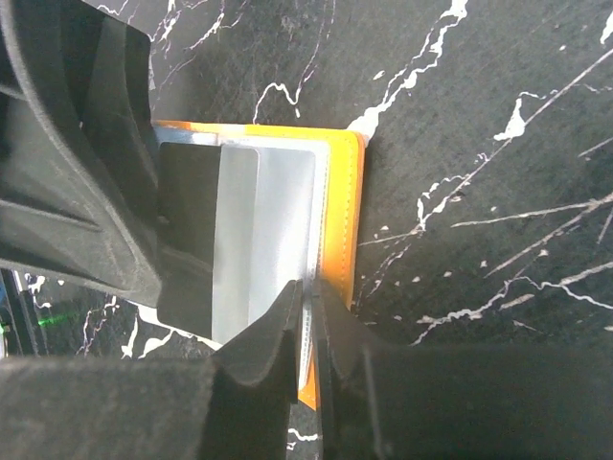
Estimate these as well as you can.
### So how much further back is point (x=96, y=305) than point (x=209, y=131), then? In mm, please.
111 mm

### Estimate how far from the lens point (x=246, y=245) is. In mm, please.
169 mm

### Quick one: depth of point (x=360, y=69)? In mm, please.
141 mm

